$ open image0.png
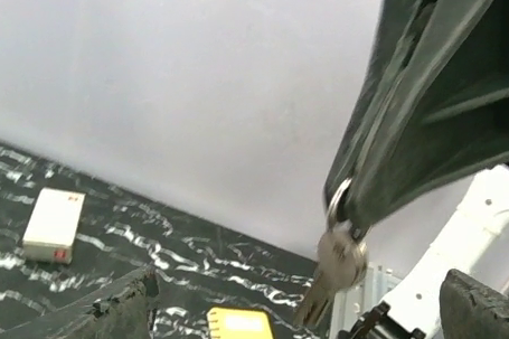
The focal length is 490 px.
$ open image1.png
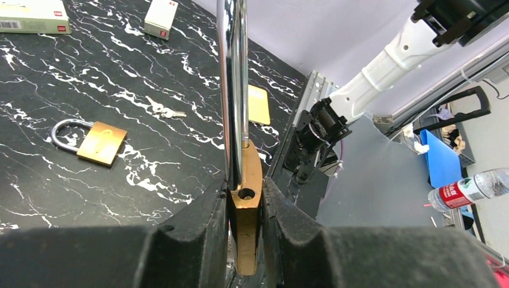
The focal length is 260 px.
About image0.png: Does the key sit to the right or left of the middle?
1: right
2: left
1
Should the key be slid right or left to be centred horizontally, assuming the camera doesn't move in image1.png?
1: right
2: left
1
